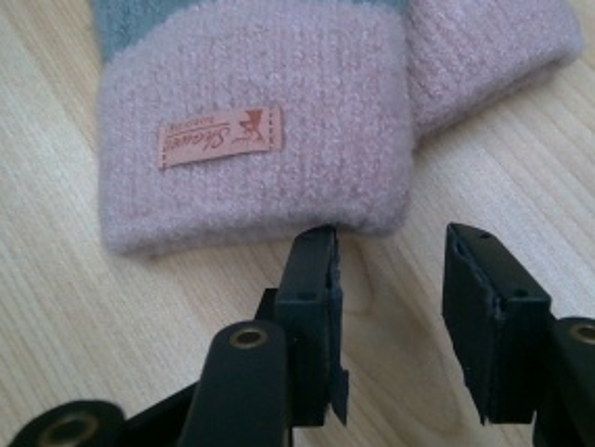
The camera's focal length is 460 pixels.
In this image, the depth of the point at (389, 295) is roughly 11.7 centimeters.
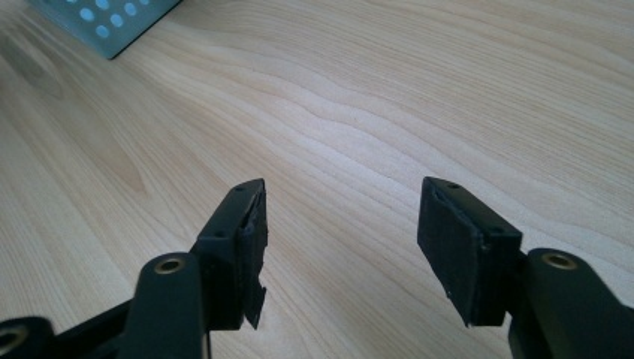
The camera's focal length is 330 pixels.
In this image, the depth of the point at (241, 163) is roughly 20.2 centimeters.
